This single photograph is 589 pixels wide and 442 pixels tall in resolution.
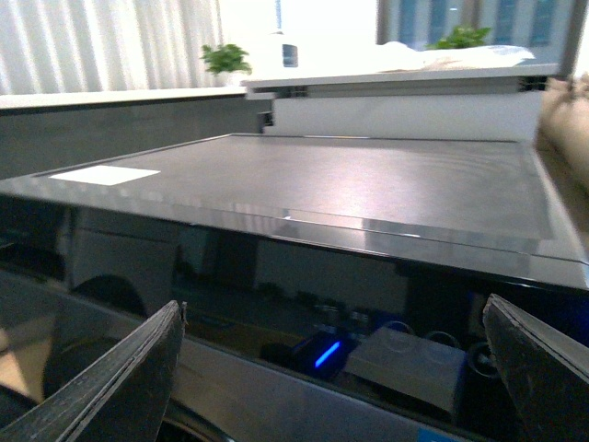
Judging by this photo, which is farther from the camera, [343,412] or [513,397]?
[343,412]

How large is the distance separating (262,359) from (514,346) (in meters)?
0.21

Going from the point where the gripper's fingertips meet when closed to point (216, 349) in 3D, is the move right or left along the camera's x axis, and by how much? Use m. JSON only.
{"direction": "left", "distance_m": 0.070}

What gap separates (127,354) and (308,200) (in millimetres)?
269

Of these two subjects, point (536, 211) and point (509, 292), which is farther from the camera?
point (536, 211)

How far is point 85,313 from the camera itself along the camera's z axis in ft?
1.22

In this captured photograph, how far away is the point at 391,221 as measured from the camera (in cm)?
26.9

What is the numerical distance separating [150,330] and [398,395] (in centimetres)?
18.4

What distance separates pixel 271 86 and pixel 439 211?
2.082ft

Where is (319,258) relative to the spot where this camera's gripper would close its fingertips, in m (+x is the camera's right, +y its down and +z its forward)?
(0.008, -0.002, 0.127)

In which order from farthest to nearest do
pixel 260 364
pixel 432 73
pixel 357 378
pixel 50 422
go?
pixel 432 73, pixel 260 364, pixel 357 378, pixel 50 422

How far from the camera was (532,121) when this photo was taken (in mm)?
622

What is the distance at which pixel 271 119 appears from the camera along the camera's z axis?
2.827 ft

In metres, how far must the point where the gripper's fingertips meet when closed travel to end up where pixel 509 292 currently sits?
0.13

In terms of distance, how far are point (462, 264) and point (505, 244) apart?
0.05 metres

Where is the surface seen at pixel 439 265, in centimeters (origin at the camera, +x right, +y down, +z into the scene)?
(7.8, 2.2, 19.8)

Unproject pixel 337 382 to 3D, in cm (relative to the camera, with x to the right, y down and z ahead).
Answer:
(2.8, 10.3, 23.8)

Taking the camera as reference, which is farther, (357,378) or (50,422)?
(357,378)

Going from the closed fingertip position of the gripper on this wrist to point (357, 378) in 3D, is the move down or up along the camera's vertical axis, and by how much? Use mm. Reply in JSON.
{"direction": "down", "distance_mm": 73}

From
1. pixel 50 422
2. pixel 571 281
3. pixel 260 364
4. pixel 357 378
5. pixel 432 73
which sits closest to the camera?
pixel 50 422

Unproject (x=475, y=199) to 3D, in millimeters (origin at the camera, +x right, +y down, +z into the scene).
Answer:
(158, -23, 319)

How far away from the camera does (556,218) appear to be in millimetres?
264

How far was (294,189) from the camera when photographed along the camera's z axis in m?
0.38

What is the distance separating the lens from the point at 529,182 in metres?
0.36

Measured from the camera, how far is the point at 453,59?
683mm

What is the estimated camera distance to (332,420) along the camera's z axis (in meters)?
0.25

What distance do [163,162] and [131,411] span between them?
0.53 m
